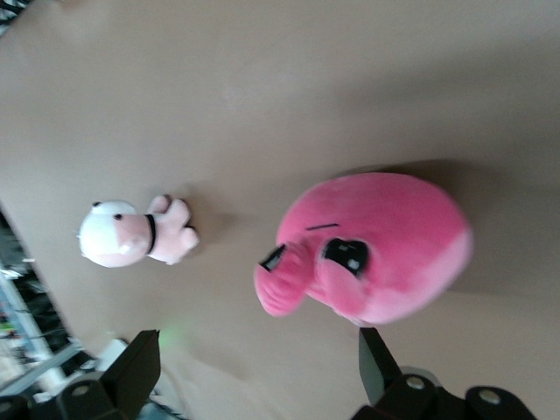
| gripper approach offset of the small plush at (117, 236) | 36.7 centimetres. |
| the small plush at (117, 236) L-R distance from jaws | 24.4 centimetres to the left. |
